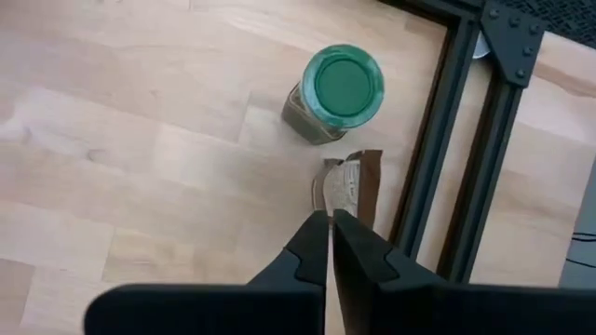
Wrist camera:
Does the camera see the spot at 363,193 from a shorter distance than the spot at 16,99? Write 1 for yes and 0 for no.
1
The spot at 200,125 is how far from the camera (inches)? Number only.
10.0
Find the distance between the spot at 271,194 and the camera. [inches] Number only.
10.3
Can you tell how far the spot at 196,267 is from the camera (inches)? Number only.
10.1
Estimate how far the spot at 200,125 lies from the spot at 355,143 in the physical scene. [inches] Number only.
5.3
